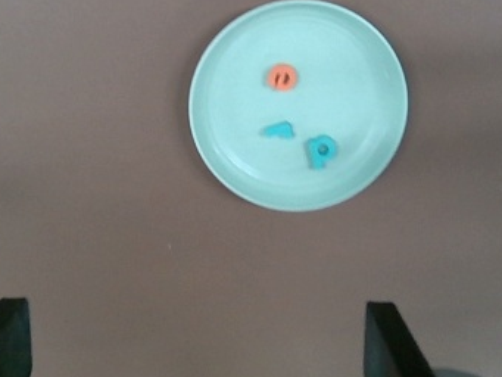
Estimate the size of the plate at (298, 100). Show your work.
Physical size ≈ 19.9 cm
Edge pixels: (189, 105), (407, 105)
Apparent size = 407 - 189 = 218 px
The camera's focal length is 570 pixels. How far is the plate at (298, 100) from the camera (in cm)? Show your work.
Distance = focal length × physical size / apparent size = 570 × 19.9 / 218 = 52.0 cm
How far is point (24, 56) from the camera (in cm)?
53.3
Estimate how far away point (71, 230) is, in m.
0.580
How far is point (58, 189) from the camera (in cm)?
56.9
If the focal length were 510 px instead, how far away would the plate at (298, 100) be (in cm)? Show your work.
Distance = focal length × physical size / apparent size = 510 × 19.9 / 218 = 46.6 cm
